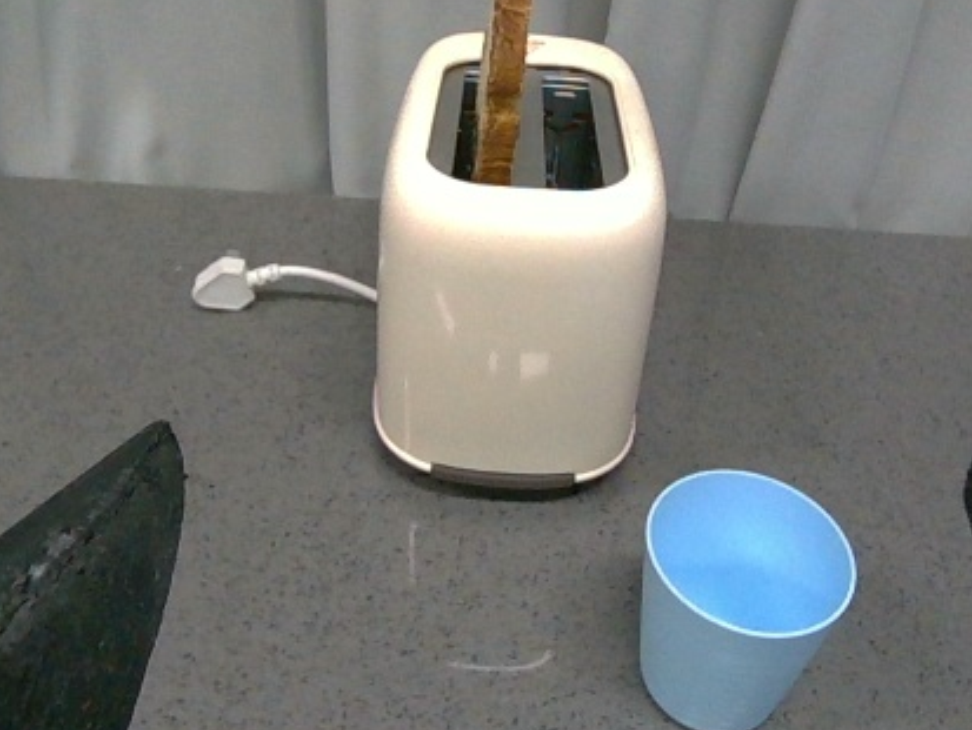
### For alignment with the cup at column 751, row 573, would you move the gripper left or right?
right

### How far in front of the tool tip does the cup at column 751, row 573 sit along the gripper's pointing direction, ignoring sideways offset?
20.4 cm

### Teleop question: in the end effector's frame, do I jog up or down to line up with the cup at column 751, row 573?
down

